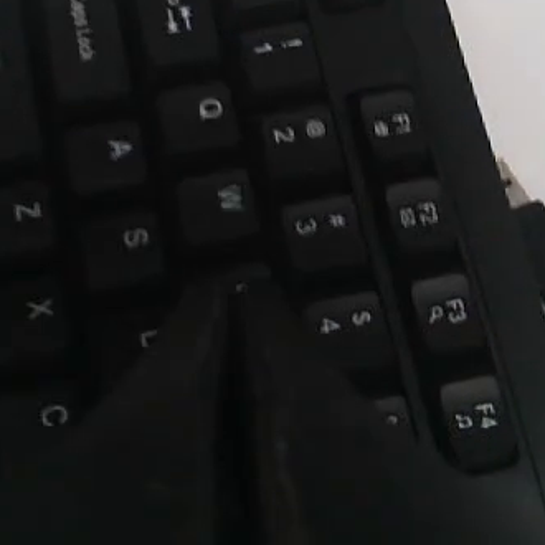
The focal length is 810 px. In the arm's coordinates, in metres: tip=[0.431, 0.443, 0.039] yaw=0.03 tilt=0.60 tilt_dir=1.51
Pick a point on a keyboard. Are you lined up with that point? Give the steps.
Keyboard: pixel (15, 151)
Spot straight below the gripper: (217, 379)
Gap right in the picture ≈ -0.039 m
Gap up in the picture ≈ 0.041 m
Picture right, in the arm's axes = (cos(yaw), sin(yaw)) = (cos(0.03), sin(0.03)) = (1.000, 0.030)
Picture up, in the arm's axes = (-sin(yaw), cos(yaw)) = (-0.030, 1.000)
Move = gap right × picture right + gap up × picture up = -0.039 × (1.000, 0.030) + 0.041 × (-0.030, 1.000) = (-0.040, 0.040) m
Goal = tip + move = (0.431, 0.443) + (-0.040, 0.040) = (0.391, 0.483) m
Length of the move = √((-0.040)² + 0.040²) = 0.057 m
Lined up (within 0.02 m)? 0.057 ≥ 0.02, so no
